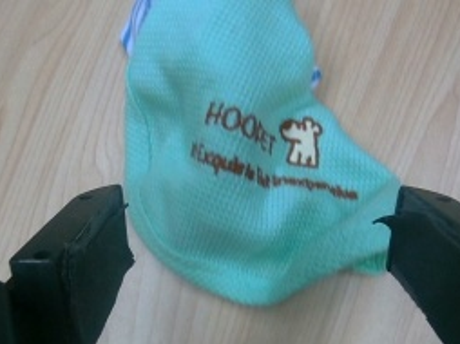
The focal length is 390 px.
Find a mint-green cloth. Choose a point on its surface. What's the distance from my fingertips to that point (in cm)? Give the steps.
Where the fingertips would meet: pixel (265, 224), depth ≈ 11.2 cm
Mint-green cloth: pixel (258, 192), depth ≈ 16.8 cm
Ahead = object depth - fingertip depth = 16.8 - 11.2 = 5.6 cm
Right of the fingertips ≈ 0.2 cm
Down from the fingertips ≈ -1.3 cm
Total distance = sqrt(ahead^2 + right^2 + down^2) = sqrt(5.6^2 + 0.2^2 + (-1.3)^2) = 5.8 cm
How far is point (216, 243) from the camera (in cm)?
17.3
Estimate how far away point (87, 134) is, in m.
0.22
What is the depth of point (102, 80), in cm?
22.2
